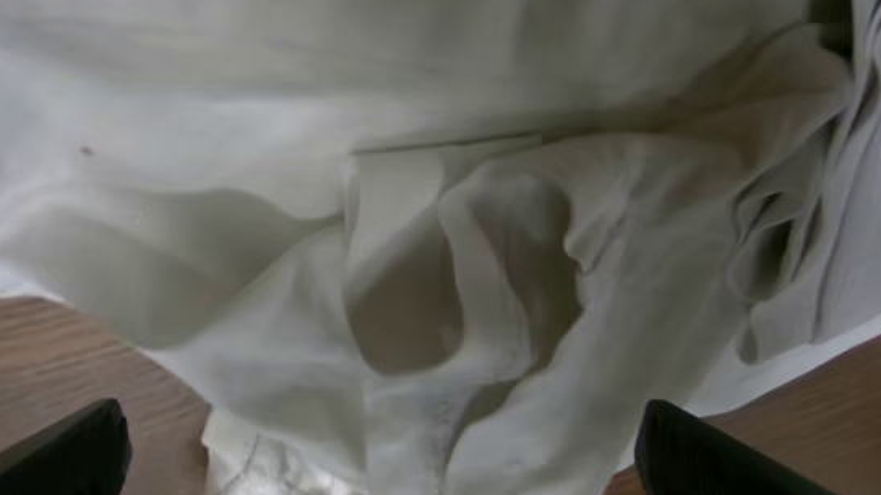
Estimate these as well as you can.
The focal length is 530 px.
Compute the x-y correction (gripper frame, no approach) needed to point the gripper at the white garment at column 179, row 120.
left by 4.3 centimetres, then up by 4.6 centimetres

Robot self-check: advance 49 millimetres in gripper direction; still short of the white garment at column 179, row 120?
no

